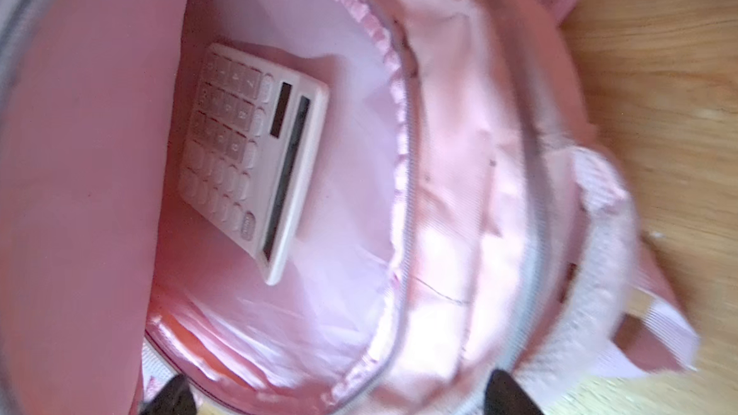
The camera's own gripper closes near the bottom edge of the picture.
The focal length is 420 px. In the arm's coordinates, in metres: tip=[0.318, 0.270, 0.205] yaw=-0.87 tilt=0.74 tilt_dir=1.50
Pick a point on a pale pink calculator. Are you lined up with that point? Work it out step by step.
Pale pink calculator: pixel (254, 159)
Going straight down, the gripper lands at: (466, 281)
Gap right in the picture: about -0.116 m
Gap up in the picture: about 0.050 m
Picture right, in the arm's axes = (cos(yaw), sin(yaw)) = (cos(-0.87), sin(-0.87)) = (0.645, -0.764)
Picture up, in the arm's axes = (-sin(yaw), cos(yaw)) = (0.764, 0.645)
Move = gap right * picture right + gap up * picture up = -0.116 * (0.645, -0.764) + 0.050 * (0.764, 0.645) = (-0.037, 0.121) m
New position = tip + move = (0.318, 0.270) + (-0.037, 0.121) = (0.281, 0.391) m
Length of the move = sqrt((-0.037)^2 + 0.121^2) = 0.127 m
Lined up (within 0.02 m)? 0.127 >= 0.02, so no
